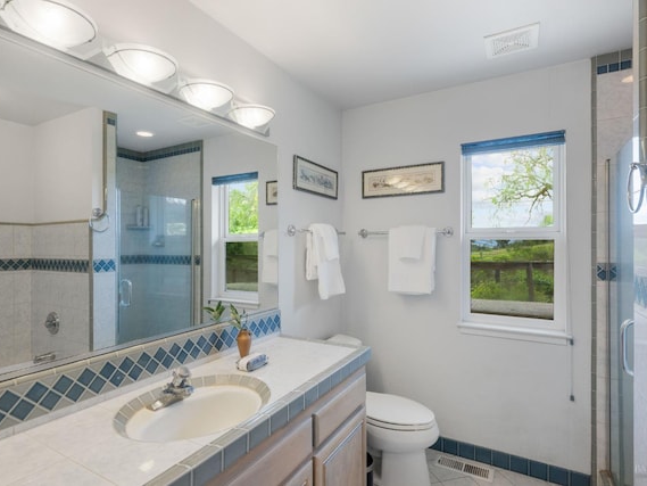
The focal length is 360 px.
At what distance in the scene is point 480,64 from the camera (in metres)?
2.11

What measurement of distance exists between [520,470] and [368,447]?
3.07 feet

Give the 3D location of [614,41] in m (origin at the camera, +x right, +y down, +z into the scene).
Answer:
(1.47, -1.02, 1.88)

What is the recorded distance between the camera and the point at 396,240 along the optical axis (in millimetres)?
2436

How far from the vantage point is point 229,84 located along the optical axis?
1729 mm

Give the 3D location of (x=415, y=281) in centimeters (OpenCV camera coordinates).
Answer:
(59, 25, 236)

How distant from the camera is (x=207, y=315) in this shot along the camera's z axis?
1575mm

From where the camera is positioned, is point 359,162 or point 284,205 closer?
point 284,205

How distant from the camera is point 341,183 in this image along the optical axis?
8.97 ft

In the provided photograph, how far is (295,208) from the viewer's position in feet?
7.08

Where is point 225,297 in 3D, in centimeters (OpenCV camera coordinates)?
(-47, 26, 170)

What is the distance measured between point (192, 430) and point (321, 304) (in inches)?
54.1

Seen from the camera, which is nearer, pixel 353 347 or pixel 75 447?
pixel 75 447

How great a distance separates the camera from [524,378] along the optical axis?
2.19 meters

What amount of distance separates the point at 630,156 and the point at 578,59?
35.0 inches

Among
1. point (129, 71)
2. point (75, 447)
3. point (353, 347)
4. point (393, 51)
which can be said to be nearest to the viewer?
point (75, 447)

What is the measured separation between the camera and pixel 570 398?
81.9 inches

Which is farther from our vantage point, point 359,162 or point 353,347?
point 359,162

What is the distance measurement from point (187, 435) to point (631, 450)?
1788mm

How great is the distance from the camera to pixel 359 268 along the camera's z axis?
269 centimetres

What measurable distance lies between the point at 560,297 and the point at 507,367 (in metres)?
0.51

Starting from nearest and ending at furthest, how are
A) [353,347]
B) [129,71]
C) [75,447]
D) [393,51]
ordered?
1. [75,447]
2. [129,71]
3. [353,347]
4. [393,51]

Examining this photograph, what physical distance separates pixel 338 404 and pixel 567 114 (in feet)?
6.63
